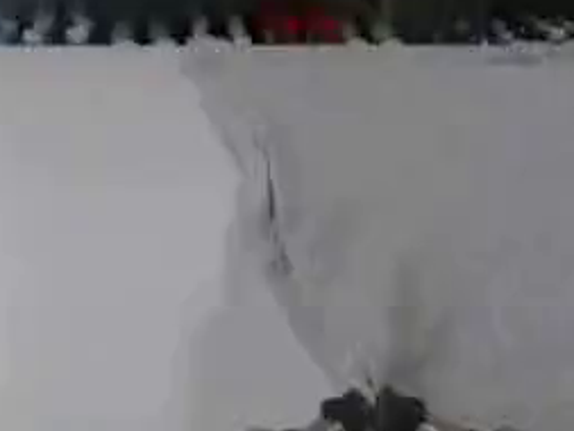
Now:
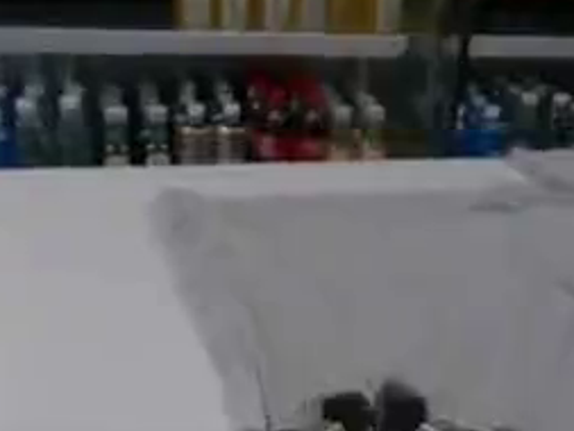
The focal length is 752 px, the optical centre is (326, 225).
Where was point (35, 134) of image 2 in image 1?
hidden
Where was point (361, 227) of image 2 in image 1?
[333, 98]
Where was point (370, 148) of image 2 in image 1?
hidden
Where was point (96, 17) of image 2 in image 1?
out of view
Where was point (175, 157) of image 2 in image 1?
hidden
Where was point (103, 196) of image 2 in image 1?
[59, 68]
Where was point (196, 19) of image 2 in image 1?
out of view
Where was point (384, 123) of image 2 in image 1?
hidden
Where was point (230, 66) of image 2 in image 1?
out of view
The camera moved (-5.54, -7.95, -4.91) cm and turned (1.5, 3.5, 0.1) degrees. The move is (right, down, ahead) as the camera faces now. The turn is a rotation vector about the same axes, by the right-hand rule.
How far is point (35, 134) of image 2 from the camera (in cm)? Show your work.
Same point in image 1: hidden, so can't triangulate
Depth by eye ~ 131.7 cm
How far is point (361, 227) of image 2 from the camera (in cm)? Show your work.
Same point in image 1: (333, 98)
Lens distortion: small
Without the rotation = (333, 98) rotated by (-1.5, -3.5, -0.1) degrees = (287, 118)
Disparity in y = 118 - 227 = -109 px
Pixels from centre = 118 - 225 = -107 px
Depth = (focal length * move down - pixels from centre * move ahead) / disparity = (752 * (-7.95) - (-107) * (-4.91)) / (-109) = (-5978.4 - 525.37) / (-109) = -6503.77 / (-109) = 59.7 cm
